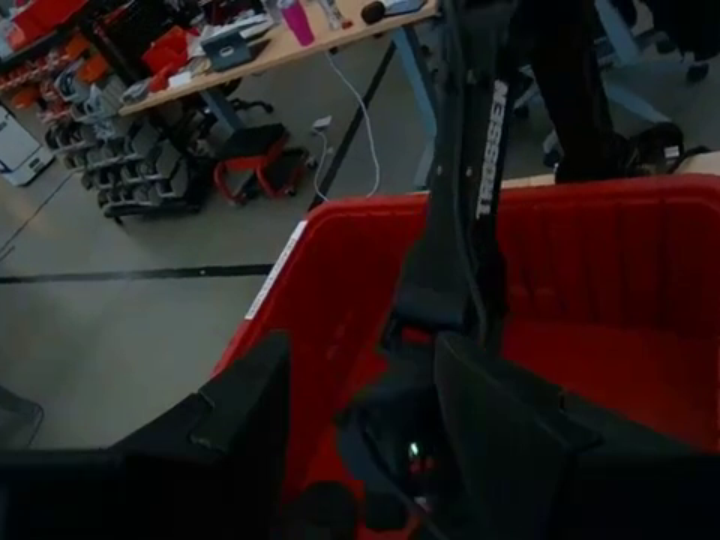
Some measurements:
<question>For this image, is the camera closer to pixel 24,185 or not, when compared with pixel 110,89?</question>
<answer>no</answer>
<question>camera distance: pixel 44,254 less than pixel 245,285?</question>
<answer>no</answer>
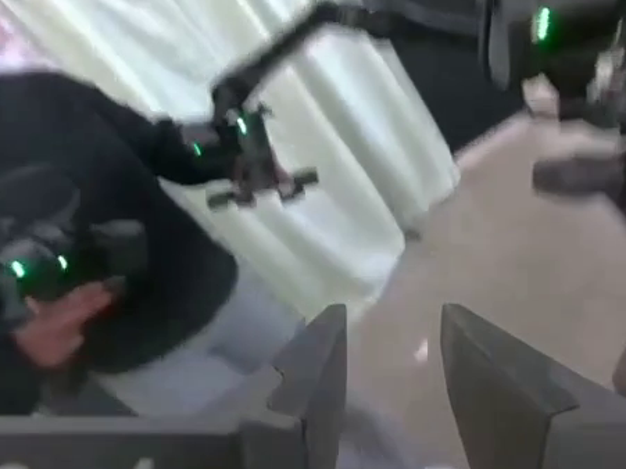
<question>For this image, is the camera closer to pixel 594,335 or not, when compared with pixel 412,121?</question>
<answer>yes</answer>
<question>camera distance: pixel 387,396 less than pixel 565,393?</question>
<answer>no</answer>
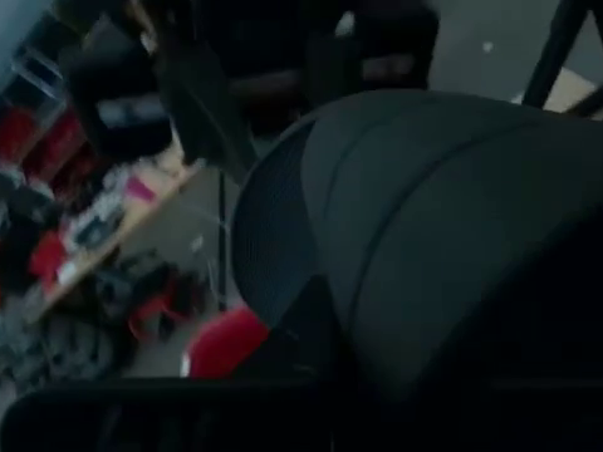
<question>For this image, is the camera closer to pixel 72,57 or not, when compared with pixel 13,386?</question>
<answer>yes</answer>
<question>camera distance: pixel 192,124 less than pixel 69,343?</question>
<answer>yes</answer>
